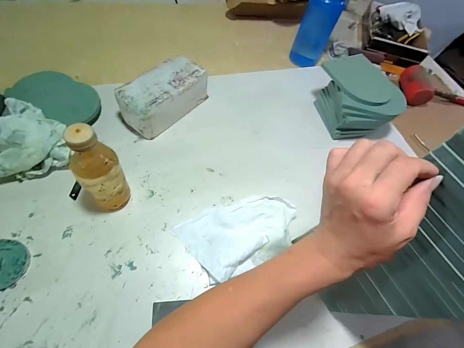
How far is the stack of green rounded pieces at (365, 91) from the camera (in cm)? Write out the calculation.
Edge pixels: (329, 59), (370, 133)
Actual span ~ 24.0 cm
Span in the image = sqrt((370 - 329)**2 + (133 - 59)**2) = 85 px
Focal length ~ 240 px
Distance = focal length * actual span / span in the image = 240 * 24.0 / 85 = 67.8 cm
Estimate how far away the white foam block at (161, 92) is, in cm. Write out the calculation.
Edge pixels: (123, 119), (206, 72)
Actual span ~ 24.4 cm
Span in the image = sqrt((206 - 123)**2 + (119 - 72)**2) = 95 px
Distance = focal length * actual span / span in the image = 240 * 24.4 / 95 = 61.6 cm
